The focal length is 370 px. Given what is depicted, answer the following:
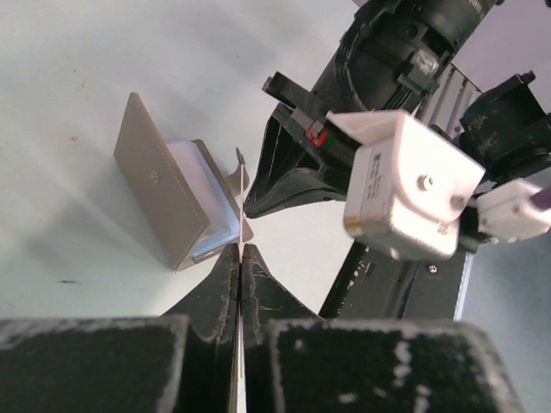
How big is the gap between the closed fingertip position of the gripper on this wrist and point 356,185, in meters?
0.05

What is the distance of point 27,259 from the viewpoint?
23.0 centimetres

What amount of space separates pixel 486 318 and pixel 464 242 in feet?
1.08

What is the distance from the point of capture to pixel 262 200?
0.868 feet

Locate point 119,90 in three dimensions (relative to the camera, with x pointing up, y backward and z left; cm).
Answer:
(10.4, -32.1, 14.0)

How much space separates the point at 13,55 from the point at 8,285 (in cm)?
19.3

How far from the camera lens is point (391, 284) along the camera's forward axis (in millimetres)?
376

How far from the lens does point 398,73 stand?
0.20m

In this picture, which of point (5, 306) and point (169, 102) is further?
point (169, 102)

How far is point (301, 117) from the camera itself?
202 millimetres

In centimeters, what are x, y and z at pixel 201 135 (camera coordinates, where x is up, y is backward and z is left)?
(6.7, -34.4, 7.0)

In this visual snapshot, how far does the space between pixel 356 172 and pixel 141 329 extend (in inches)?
5.23

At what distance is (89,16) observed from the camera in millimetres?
341

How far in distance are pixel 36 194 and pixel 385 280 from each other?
0.32 m

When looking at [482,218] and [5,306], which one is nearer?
[482,218]

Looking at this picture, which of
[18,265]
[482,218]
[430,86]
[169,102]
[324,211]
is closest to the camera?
[482,218]

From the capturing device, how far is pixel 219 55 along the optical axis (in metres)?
0.41

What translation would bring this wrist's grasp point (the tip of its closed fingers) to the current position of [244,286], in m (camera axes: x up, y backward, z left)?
(-0.003, 0.051, -0.006)

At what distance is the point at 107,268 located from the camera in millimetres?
252

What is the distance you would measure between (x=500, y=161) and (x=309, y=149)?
0.29m

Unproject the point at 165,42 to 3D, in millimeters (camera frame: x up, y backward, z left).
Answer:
(170, -374, 114)

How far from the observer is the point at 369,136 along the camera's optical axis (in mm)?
155

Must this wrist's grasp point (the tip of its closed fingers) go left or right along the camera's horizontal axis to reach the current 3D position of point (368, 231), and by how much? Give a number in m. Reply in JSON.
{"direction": "right", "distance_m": 0.048}

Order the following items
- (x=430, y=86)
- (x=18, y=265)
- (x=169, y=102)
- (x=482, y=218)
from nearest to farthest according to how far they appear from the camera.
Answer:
(x=482, y=218) → (x=430, y=86) → (x=18, y=265) → (x=169, y=102)

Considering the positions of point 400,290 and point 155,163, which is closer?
point 155,163

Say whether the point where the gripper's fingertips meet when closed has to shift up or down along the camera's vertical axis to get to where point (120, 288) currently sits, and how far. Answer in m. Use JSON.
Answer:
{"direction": "down", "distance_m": 0.039}

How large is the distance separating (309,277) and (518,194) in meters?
0.22
